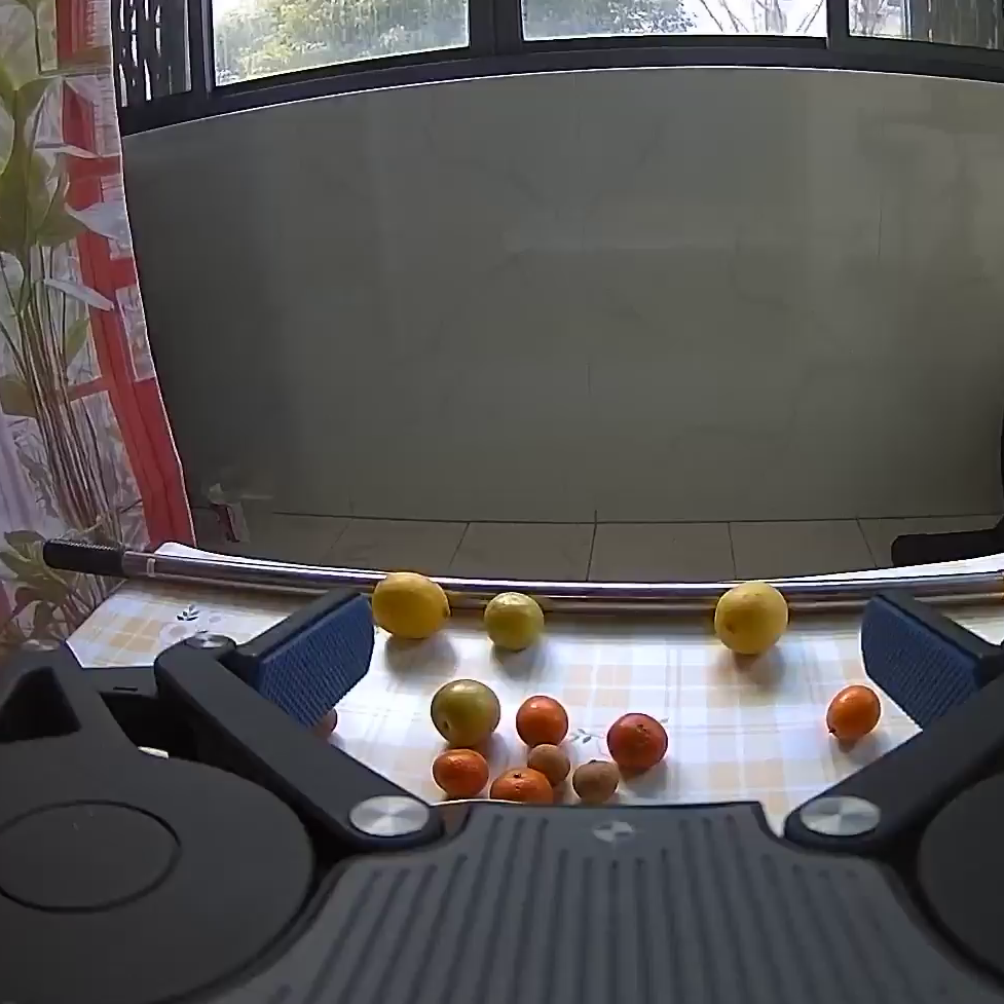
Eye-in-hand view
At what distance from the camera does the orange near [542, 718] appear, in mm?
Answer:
It's roughly 476 millimetres from the lens.
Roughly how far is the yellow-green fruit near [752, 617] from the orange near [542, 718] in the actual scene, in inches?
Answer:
Approximately 6.9 inches.
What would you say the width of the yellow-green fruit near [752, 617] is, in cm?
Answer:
Somewhere near 5.4 centimetres.
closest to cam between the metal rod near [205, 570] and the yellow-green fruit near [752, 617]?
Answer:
Going with the yellow-green fruit.
